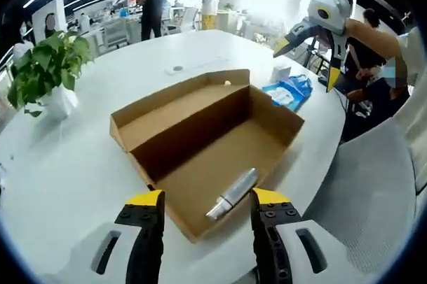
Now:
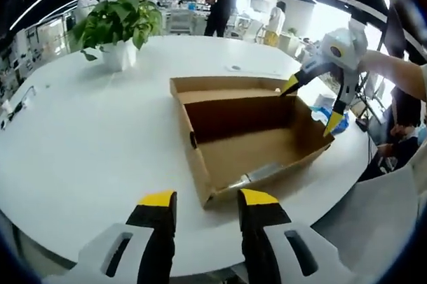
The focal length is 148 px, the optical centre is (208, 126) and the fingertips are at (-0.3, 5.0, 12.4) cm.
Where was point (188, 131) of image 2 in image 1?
[144, 182]
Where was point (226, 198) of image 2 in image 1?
[211, 228]
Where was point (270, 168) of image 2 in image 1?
[247, 179]
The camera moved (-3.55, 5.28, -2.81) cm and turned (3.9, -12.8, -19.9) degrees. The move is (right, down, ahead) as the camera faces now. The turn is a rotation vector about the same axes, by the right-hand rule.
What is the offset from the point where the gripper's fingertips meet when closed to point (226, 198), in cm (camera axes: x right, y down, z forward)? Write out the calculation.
Same point in image 1: (211, 228)
Lens distortion: too large to triangulate
Depth by eye ≈ 19.4 cm
Right of the camera ≈ 2.5 cm
Down from the camera ≈ 10.4 cm
From the fingertips = (right, down, depth) − fingertips = (2.5, 10.4, 19.4) − (-0.3, 5.0, 12.4) = (2.8, 5.4, 7.0) cm
Would closing now pinch that exact spot? no
